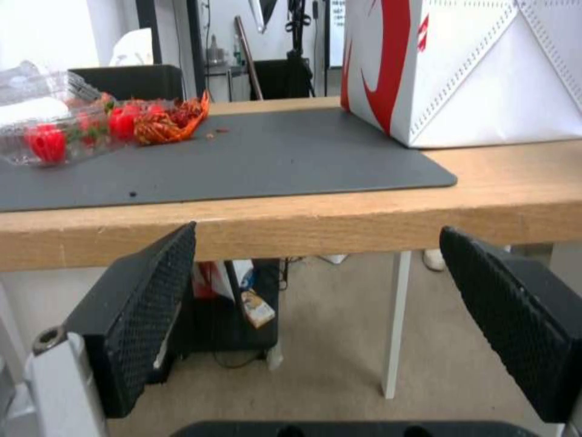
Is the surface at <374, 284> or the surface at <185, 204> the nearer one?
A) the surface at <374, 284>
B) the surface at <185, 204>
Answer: B) the surface at <185, 204>
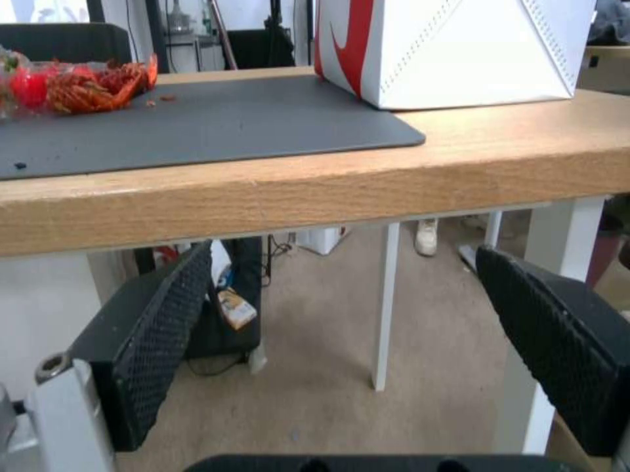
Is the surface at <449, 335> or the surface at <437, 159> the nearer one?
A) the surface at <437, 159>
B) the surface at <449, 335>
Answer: A) the surface at <437, 159>
